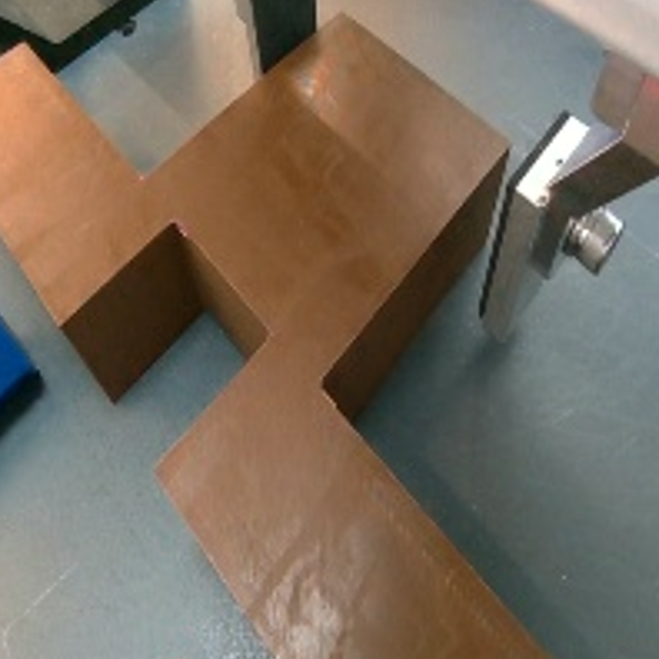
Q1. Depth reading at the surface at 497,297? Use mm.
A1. approx. 133 millimetres

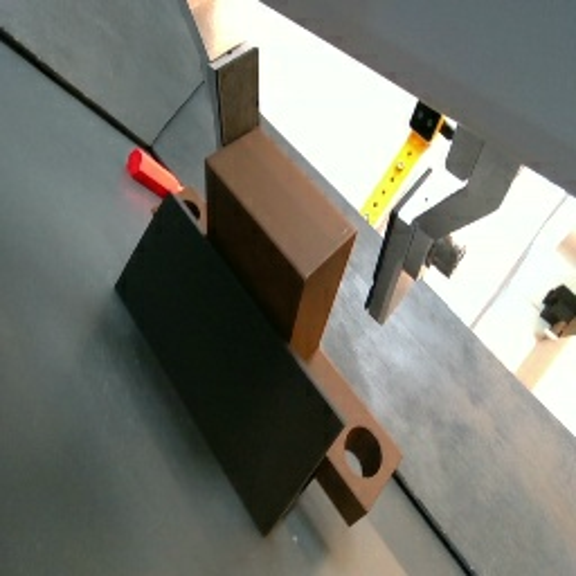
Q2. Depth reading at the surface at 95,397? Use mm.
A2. approx. 123 millimetres

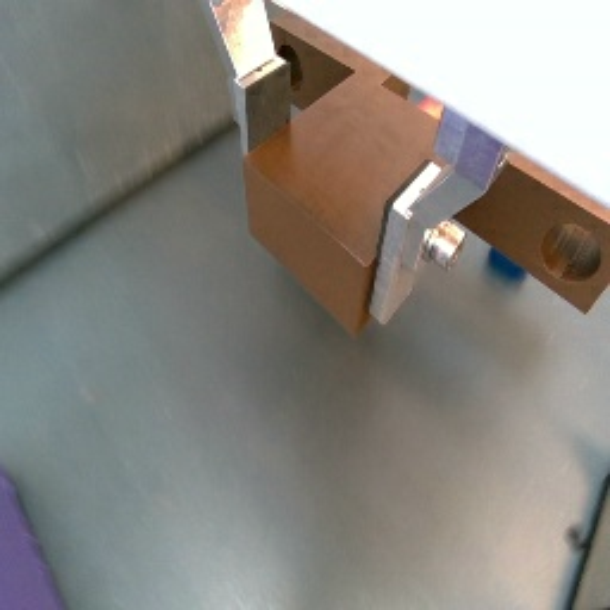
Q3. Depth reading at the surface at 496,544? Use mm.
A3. approx. 149 millimetres

